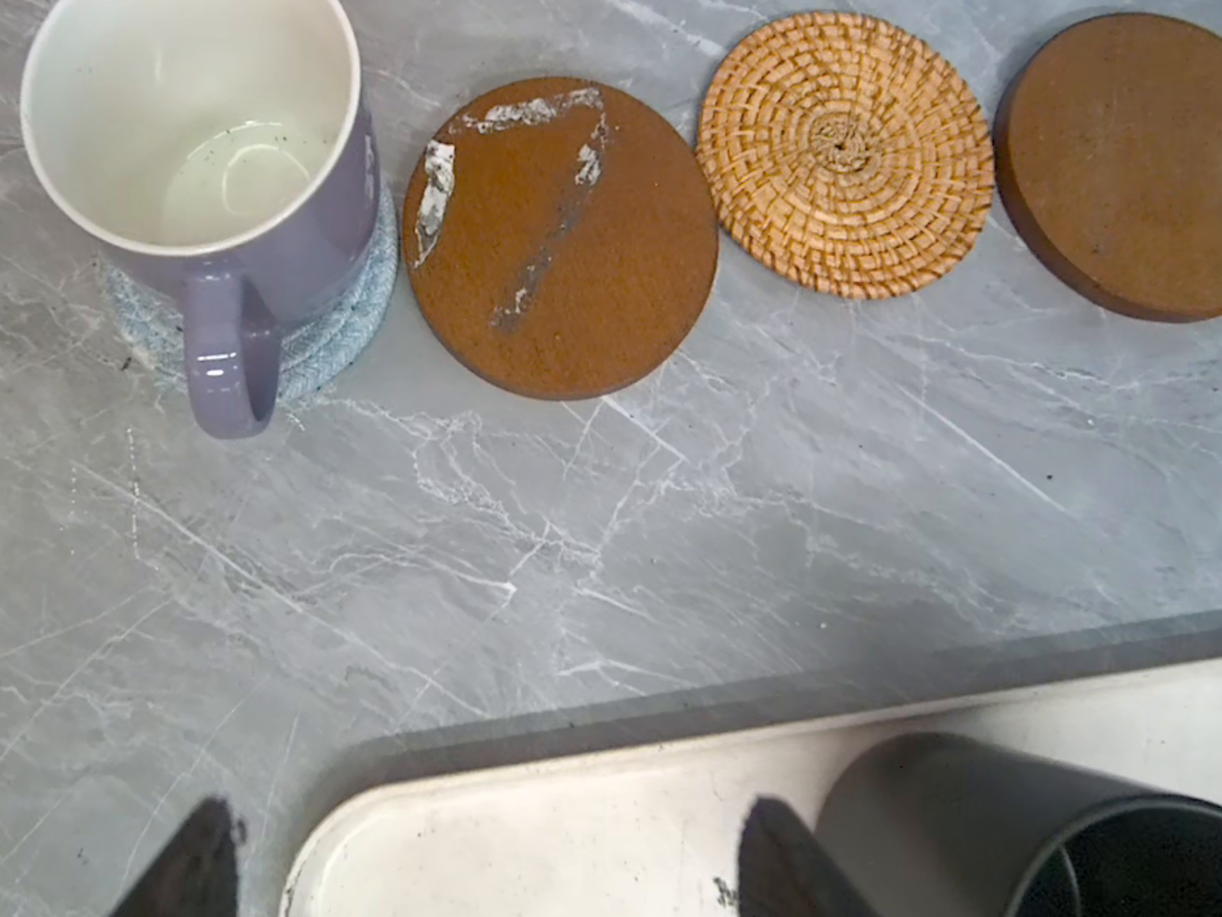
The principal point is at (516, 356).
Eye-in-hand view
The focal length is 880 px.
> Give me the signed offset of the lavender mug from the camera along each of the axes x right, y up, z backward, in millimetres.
(-95, 80, -280)
